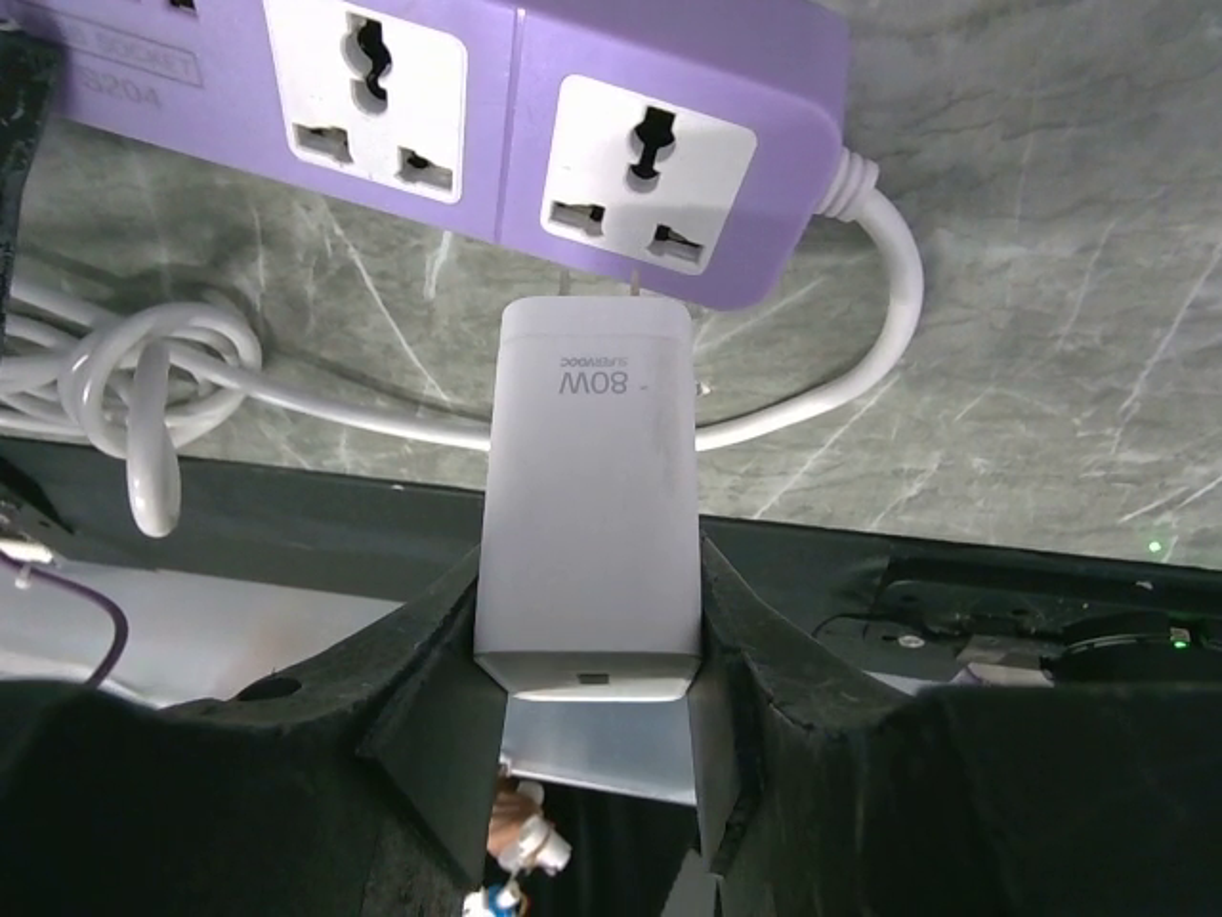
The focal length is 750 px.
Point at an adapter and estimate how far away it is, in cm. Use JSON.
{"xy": [587, 602], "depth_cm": 10.1}
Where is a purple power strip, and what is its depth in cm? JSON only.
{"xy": [176, 75], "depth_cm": 13.3}
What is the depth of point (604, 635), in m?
0.099
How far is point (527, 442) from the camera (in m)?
0.109
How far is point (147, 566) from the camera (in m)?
0.442
